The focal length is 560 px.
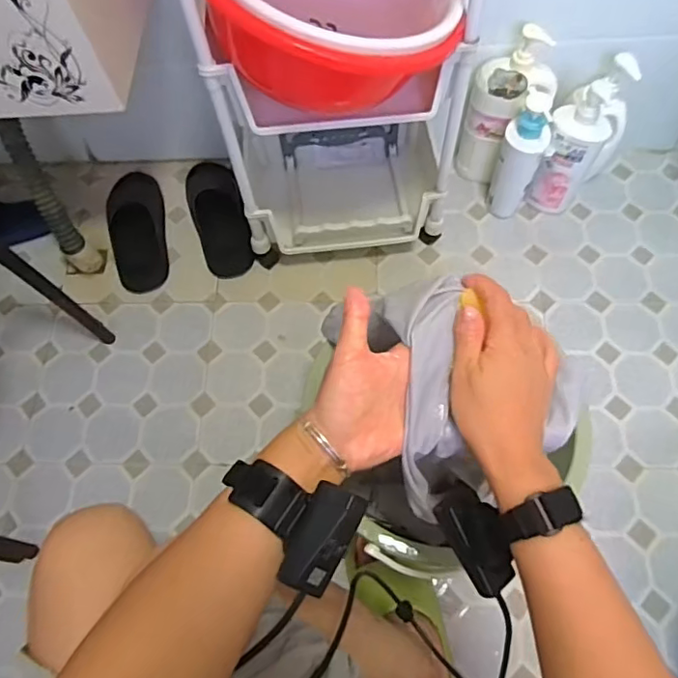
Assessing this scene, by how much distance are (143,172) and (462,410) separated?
0.97 metres

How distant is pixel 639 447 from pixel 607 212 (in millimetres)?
445

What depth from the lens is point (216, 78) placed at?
2.244 feet

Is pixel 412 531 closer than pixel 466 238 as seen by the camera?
Yes

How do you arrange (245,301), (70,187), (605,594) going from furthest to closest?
(70,187), (245,301), (605,594)

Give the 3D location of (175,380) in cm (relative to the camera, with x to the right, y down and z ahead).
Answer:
(-28.2, 7.1, 96.9)

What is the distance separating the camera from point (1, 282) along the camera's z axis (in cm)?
106.0

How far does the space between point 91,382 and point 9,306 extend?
248 millimetres

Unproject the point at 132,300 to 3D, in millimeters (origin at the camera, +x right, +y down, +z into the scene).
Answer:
(-378, -70, 1031)

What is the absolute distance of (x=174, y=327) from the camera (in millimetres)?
1009

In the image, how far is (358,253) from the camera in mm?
1049

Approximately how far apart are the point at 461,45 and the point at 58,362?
807mm

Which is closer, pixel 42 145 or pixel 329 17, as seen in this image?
pixel 329 17

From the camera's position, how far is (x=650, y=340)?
964mm

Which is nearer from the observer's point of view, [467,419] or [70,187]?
[467,419]

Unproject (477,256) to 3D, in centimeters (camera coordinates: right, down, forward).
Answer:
(25.8, -15.4, 104.9)

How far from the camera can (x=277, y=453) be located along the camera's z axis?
0.40 meters

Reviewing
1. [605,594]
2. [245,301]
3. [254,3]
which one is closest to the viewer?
[605,594]

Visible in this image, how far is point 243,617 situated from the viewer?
361 millimetres

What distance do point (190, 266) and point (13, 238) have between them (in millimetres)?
331

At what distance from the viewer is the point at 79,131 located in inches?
42.99

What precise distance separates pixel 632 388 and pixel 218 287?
2.405ft

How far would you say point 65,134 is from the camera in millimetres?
1095
